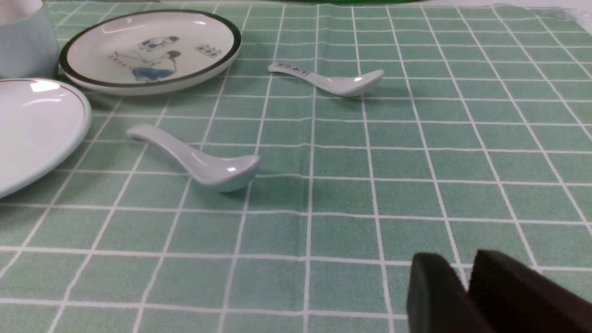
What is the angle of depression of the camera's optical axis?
42°
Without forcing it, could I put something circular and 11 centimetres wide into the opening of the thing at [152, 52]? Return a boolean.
true
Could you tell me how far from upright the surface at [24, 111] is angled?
83°
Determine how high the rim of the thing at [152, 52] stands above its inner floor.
2 centimetres
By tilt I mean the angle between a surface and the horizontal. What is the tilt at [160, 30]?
13°
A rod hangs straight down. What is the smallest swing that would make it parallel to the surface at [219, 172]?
77°
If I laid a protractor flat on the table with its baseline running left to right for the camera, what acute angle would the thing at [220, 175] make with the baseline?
33°
